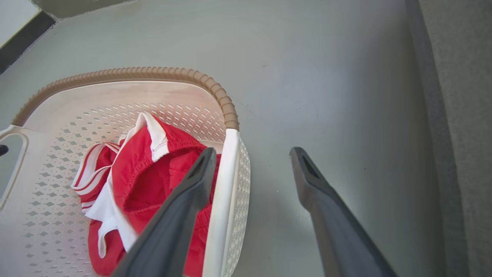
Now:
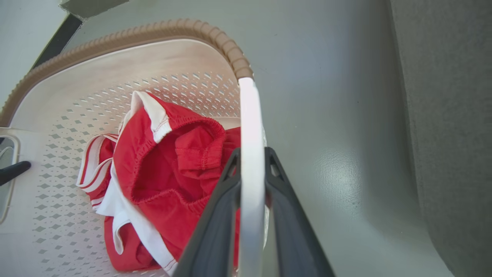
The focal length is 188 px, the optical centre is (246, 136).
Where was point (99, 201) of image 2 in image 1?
[89, 204]
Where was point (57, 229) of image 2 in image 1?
[45, 226]
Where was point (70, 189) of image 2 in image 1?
[64, 190]
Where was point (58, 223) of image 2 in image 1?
[47, 221]
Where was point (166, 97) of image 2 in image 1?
[168, 119]
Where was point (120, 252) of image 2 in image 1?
[102, 256]
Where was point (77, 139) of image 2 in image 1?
[79, 144]
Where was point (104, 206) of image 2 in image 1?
[94, 210]
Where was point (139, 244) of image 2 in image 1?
[122, 250]
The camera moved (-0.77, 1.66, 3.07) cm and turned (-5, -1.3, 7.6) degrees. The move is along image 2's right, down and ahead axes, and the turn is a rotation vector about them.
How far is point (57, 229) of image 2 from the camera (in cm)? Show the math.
Same point in image 1: (45, 226)
Lens distortion: too large to triangulate
Estimated depth ≈ 22.1 cm
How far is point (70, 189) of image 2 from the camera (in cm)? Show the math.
Same point in image 1: (64, 190)
Lens distortion: too large to triangulate
Estimated depth ≈ 24.9 cm
